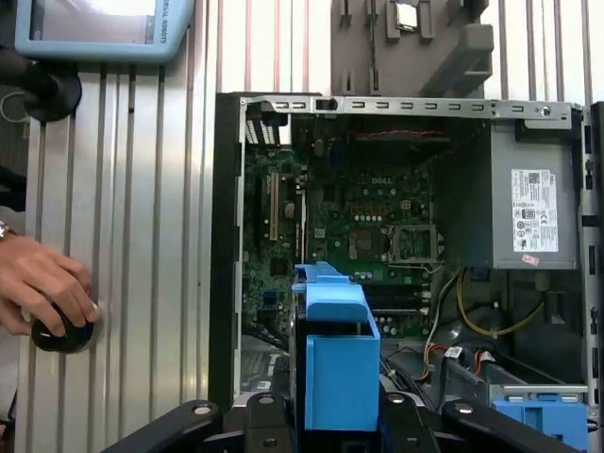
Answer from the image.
Less than 720mm from the camera: is that where the black knob located at 61,334 is?
Yes
Assess if the blue carrier located at 335,362 is at a larger distance from the camera than the spot at pixel 40,164.
No
From the camera's point of view, which is nearer: the spot at pixel 315,55 or the spot at pixel 332,335?
Of the spot at pixel 332,335 and the spot at pixel 315,55, the one nearer the lens is the spot at pixel 332,335.
